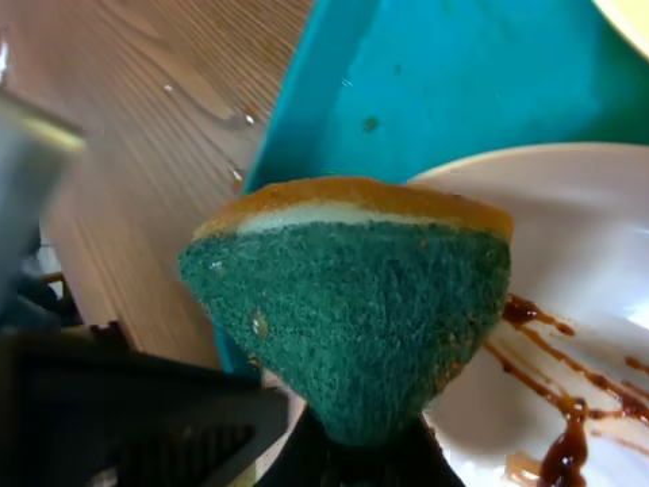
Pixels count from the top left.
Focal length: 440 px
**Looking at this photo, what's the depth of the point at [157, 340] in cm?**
29.4 cm

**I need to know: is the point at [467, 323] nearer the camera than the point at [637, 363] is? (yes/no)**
yes

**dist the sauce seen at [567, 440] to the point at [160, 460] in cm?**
11.1 cm

